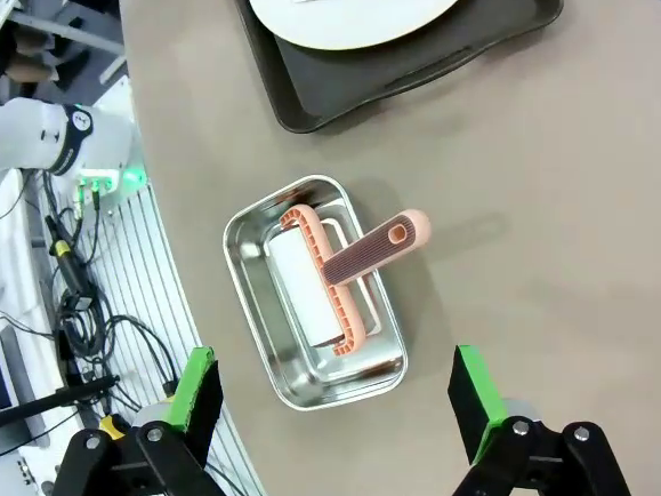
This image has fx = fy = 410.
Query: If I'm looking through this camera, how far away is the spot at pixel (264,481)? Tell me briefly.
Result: Looks like 42.7cm.
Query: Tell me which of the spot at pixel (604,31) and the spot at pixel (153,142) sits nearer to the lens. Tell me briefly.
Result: The spot at pixel (604,31).
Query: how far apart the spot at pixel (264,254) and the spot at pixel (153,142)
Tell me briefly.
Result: About 21.9cm.
